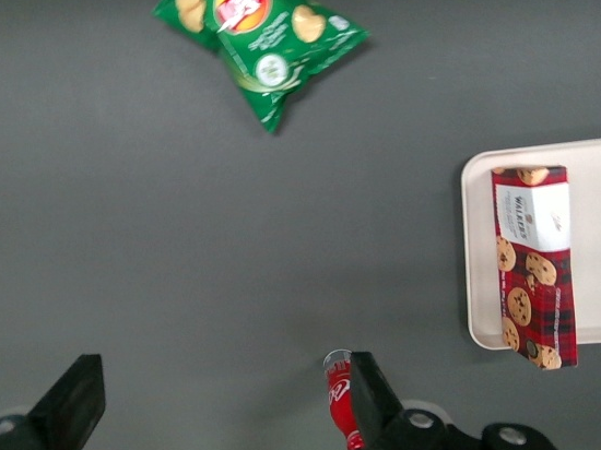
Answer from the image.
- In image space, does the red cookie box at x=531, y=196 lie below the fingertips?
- No.
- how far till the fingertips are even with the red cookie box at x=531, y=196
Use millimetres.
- About 309 mm along the axis.
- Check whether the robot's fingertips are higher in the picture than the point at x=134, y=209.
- No.
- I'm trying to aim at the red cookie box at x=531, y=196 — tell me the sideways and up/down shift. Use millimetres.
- About 320 mm to the right and 27 mm up.
